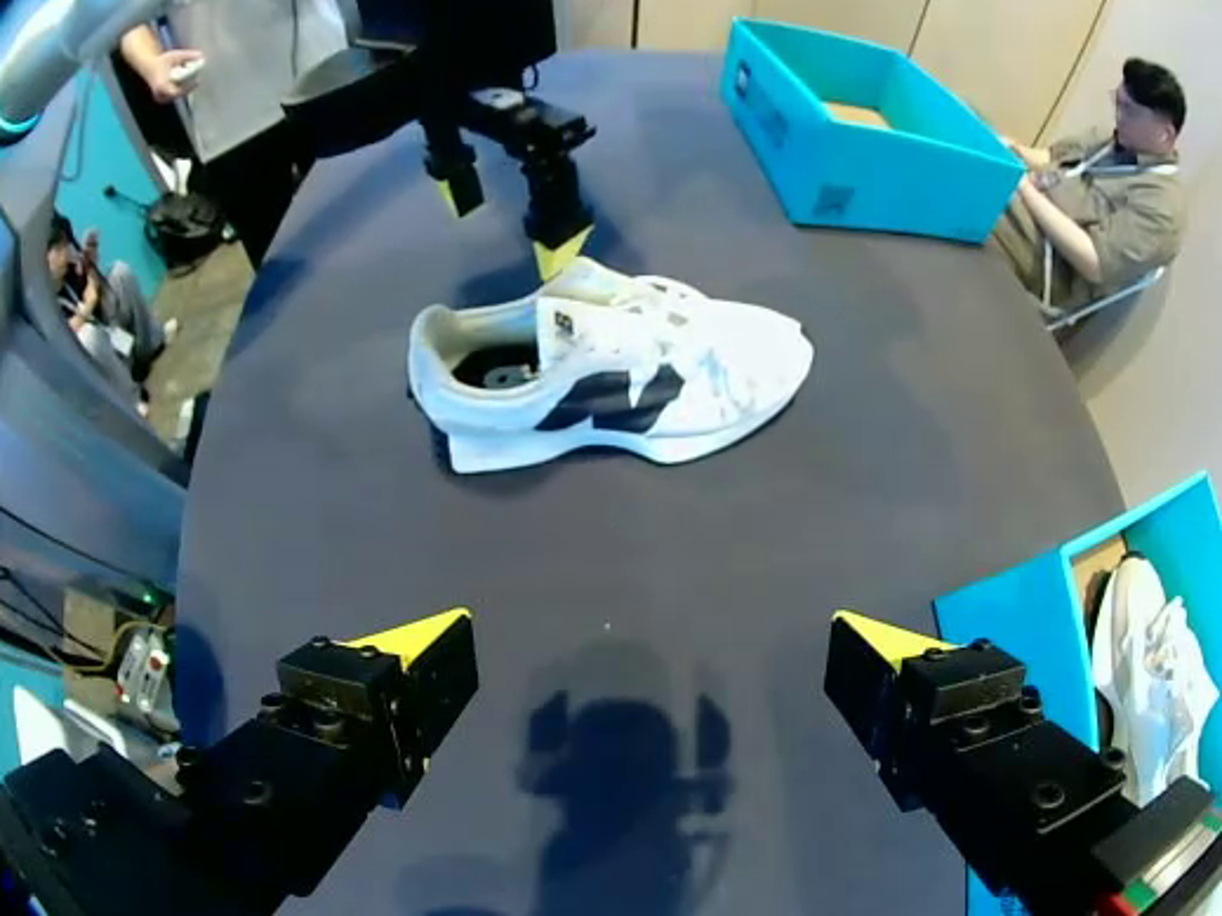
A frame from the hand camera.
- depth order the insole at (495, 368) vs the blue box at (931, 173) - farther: the blue box
